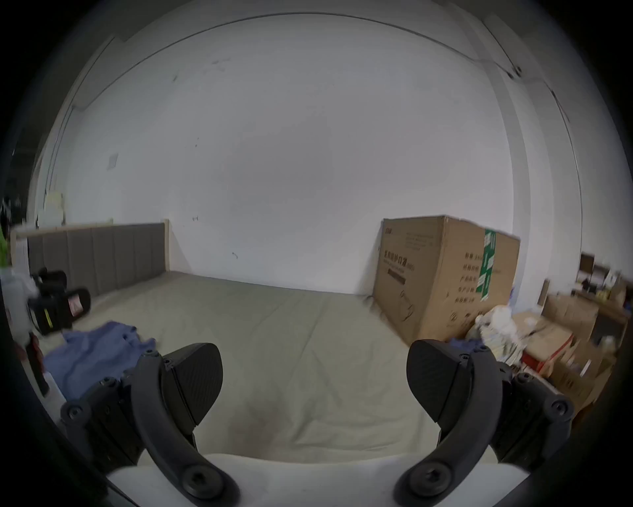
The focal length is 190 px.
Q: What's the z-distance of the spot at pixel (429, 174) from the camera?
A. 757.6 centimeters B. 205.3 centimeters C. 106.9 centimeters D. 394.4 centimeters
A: C
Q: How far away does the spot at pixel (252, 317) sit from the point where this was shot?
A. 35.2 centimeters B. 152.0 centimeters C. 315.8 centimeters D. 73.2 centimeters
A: D
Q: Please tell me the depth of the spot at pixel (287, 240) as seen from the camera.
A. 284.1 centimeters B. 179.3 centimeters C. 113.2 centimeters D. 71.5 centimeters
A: C
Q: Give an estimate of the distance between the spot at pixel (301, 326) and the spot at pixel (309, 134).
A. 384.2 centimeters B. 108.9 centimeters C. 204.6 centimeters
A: B
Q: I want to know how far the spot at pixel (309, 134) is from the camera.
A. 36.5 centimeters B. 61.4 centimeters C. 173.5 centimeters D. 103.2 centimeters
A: D
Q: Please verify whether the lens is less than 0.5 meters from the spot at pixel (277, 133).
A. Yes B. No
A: B
